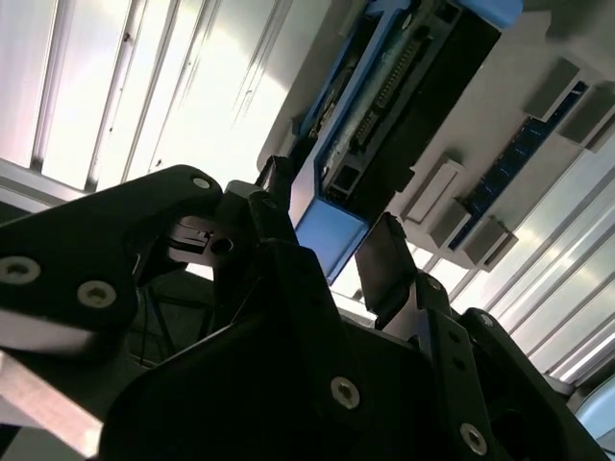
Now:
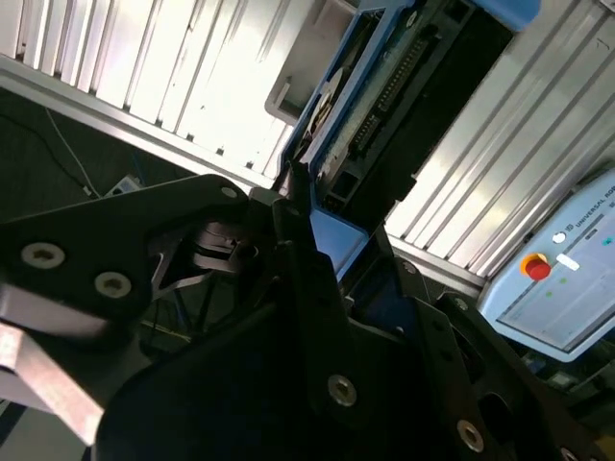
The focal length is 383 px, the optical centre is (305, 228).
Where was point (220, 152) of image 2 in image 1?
hidden
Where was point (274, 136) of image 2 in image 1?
hidden
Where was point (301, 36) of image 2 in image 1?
[316, 50]
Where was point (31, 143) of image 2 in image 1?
out of view
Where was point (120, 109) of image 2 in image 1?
[27, 168]
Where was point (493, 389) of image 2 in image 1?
on the gripper
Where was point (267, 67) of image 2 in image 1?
[260, 102]
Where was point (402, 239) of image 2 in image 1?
hidden
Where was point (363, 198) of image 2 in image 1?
moved
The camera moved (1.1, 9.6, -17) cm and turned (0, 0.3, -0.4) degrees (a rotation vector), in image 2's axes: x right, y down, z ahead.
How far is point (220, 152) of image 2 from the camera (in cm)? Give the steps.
Match in image 1: hidden, so can't triangulate
Estimated depth ≈ 48.2 cm
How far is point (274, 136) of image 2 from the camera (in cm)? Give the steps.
Match in image 1: hidden, so can't triangulate
Estimated depth ≈ 47.4 cm
